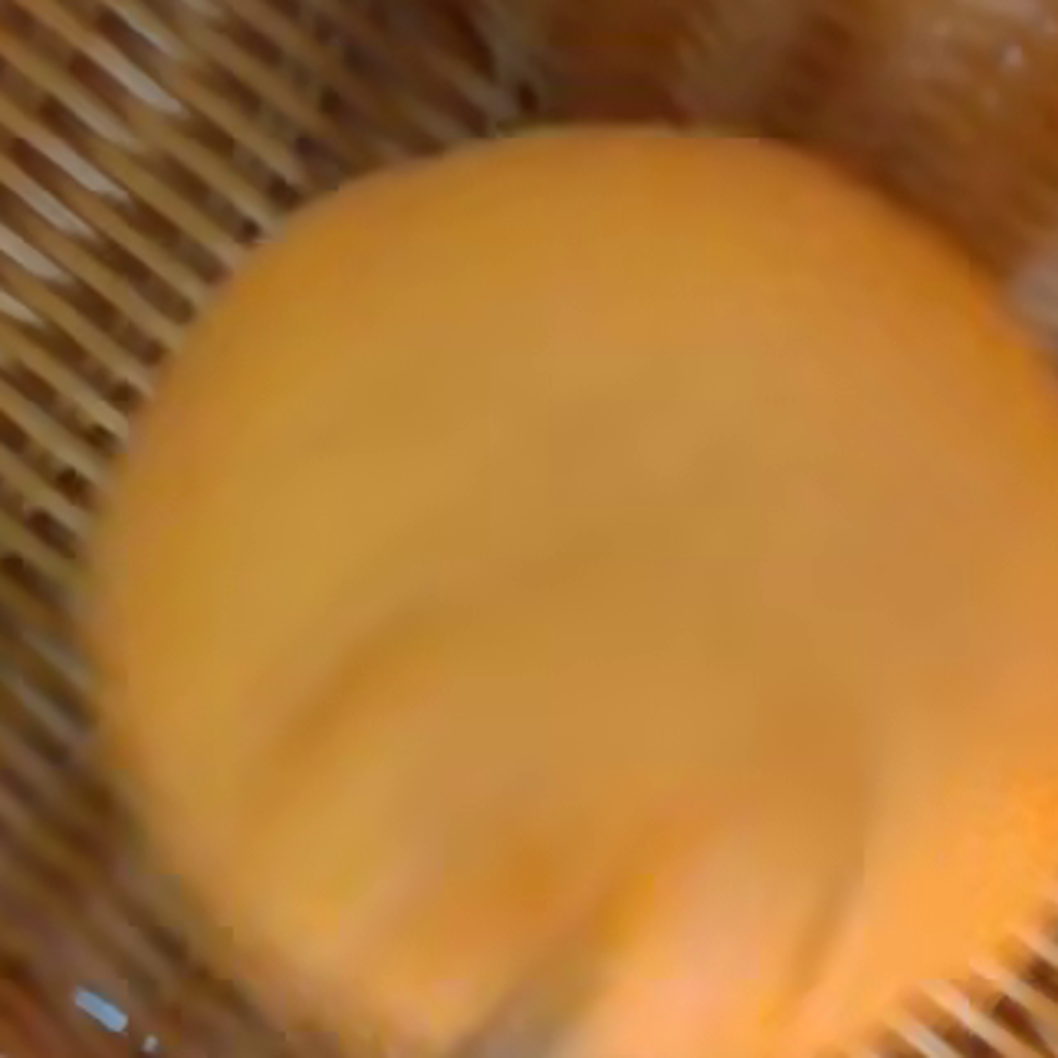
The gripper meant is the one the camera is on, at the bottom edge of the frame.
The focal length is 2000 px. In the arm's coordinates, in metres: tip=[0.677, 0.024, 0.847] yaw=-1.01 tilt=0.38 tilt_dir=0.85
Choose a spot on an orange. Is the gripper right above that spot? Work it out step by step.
Orange: pixel (619, 586)
Where the gripper would land: (443, 738)
Offset right in the image ~ 0.016 m
Offset up in the image ~ 0.023 m
Image right, in the arm's axes = (cos(yaw), sin(yaw)) = (cos(-1.01), sin(-1.01)) = (0.532, -0.847)
Image up, in the arm's axes = (-sin(yaw), cos(yaw)) = (0.847, 0.532)
Move = offset right * image right + offset up * image up = 0.016 * (0.532, -0.847) + 0.023 * (0.847, 0.532) = (0.028, -0.001) m
Target = tip + move = (0.677, 0.024) + (0.028, -0.001) = (0.705, 0.023) m
Distance to move = sqrt(0.028**2 + (-0.001)**2) = 0.028 m
Lined up (within 0.02 m)? 0.028 >= 0.02, so no
